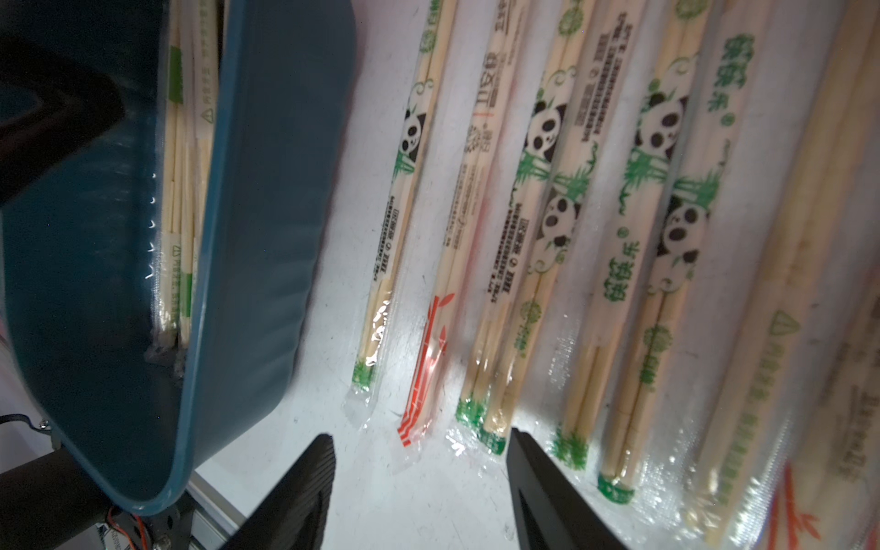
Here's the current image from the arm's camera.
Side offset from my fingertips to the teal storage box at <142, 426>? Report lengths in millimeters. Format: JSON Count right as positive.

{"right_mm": -151}

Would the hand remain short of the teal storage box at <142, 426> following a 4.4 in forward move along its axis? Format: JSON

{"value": false}

